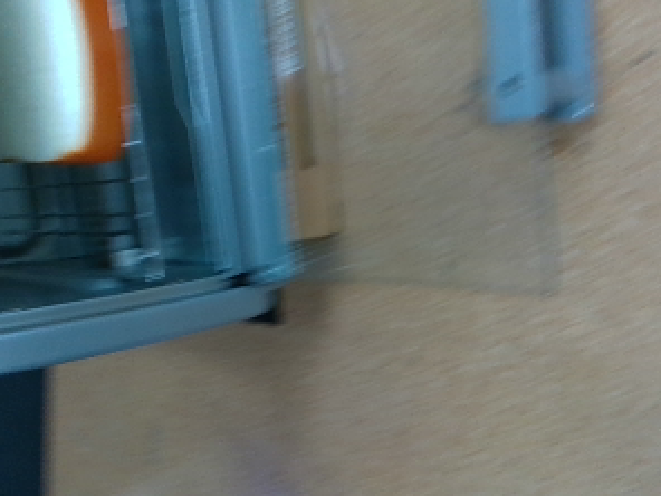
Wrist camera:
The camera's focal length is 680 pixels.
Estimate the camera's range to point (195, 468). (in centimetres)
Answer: Somewhere near 60.4 cm.
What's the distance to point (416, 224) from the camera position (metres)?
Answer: Maybe 0.394 m.
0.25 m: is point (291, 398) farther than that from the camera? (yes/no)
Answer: Yes
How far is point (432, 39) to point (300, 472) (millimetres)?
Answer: roughly 318 mm
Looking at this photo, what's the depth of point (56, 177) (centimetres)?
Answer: 51.7 cm or so.
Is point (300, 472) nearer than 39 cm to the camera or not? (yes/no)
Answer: No
